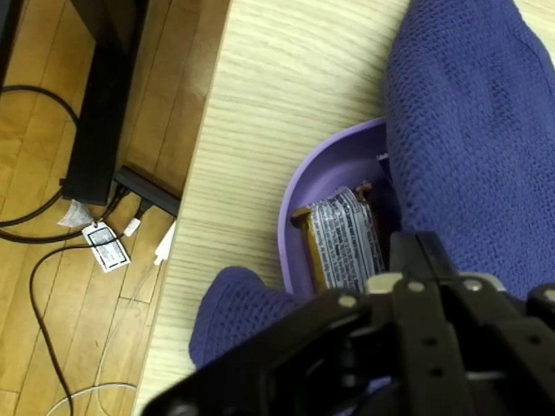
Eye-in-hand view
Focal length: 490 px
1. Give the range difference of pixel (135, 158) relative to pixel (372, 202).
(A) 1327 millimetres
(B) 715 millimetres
B
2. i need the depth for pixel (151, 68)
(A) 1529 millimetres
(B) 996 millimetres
B
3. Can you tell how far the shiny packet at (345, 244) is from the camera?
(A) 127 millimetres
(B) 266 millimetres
B
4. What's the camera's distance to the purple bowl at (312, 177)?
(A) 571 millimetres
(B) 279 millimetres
B
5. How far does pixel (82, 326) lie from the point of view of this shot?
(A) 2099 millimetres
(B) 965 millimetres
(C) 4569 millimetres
B
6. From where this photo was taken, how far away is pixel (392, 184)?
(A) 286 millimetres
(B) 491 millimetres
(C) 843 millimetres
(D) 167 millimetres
A
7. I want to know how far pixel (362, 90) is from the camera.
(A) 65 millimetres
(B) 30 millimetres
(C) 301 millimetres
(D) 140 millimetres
C
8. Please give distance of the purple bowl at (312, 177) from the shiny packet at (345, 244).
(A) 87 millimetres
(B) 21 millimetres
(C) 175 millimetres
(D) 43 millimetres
D
